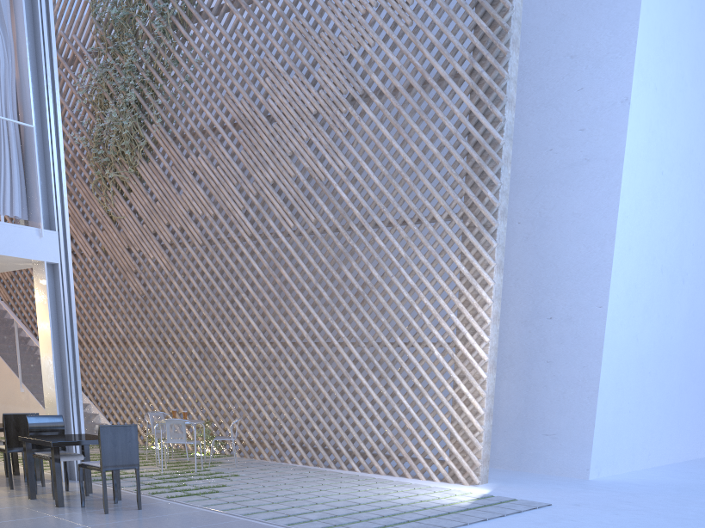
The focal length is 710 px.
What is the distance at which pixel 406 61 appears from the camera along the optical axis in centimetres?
534

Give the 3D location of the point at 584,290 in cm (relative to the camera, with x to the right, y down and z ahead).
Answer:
(164, 17, 533)

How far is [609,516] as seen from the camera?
355cm

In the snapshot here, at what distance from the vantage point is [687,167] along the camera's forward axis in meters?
6.21

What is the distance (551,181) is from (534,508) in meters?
2.67

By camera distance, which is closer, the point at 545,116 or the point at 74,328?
the point at 74,328

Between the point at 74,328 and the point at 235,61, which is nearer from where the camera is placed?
the point at 74,328

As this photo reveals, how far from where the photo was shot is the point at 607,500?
4065mm

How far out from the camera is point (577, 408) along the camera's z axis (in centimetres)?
519

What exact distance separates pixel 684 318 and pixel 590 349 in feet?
5.39

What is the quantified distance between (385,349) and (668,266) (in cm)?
238

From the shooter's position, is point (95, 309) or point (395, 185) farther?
point (95, 309)

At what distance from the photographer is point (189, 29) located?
6.59 metres

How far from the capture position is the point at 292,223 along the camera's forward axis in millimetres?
5701

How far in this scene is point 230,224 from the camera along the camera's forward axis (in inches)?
242

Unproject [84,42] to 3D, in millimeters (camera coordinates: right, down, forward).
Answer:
(-2247, -1689, 7369)

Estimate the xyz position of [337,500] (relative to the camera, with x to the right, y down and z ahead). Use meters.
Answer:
(-0.10, 1.22, 3.79)

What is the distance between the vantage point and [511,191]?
5.87 m

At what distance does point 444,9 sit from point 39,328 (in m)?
3.04

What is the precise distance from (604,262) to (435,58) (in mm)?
1670

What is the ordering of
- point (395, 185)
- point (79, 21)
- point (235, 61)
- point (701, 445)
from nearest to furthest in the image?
point (395, 185), point (235, 61), point (701, 445), point (79, 21)

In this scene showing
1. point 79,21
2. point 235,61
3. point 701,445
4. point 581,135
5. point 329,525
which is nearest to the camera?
point 329,525

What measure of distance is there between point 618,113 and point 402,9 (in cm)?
153
